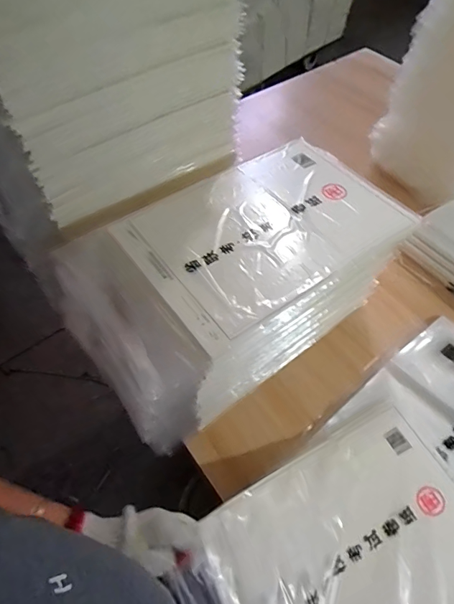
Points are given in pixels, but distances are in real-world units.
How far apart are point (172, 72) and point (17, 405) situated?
134.6 centimetres

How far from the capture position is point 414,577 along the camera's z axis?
531mm

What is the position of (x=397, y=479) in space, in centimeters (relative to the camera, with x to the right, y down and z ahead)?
(24.7, 25.7, 59.7)

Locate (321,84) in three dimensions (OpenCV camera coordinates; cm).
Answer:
(30.6, -70.7, 134.0)

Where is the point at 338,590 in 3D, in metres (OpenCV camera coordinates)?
(0.140, 0.361, 0.518)

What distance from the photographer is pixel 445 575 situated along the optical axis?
0.533m

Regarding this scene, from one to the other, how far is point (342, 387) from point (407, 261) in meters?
0.302

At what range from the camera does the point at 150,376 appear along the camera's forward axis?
48.1cm

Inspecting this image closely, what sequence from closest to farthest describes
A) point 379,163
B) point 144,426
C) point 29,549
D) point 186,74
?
point 29,549, point 144,426, point 186,74, point 379,163

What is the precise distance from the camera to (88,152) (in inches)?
25.80

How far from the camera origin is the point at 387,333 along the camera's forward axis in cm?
78.6

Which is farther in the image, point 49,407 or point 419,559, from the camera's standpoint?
point 49,407

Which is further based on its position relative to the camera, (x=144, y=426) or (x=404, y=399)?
(x=404, y=399)

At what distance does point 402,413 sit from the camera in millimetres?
670

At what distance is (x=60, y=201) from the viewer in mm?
685

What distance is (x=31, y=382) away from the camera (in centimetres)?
158.9

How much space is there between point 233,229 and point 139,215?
0.147 metres

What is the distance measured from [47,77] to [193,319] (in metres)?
0.372

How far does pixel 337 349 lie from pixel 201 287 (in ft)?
1.077

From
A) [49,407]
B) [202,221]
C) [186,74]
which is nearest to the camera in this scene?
[202,221]

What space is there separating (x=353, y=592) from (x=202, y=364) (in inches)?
13.77

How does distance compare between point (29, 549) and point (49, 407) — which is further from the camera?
point (49, 407)

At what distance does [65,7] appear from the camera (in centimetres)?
50.3
